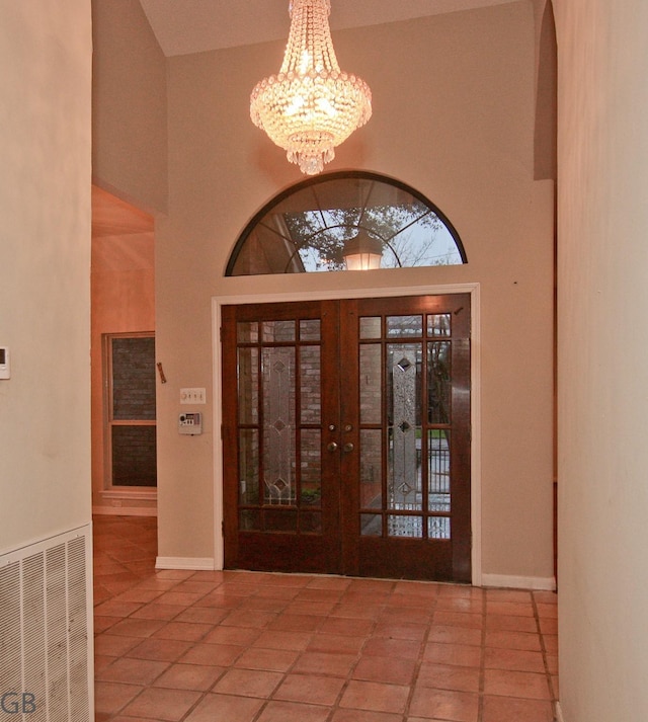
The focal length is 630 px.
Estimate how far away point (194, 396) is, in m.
5.09
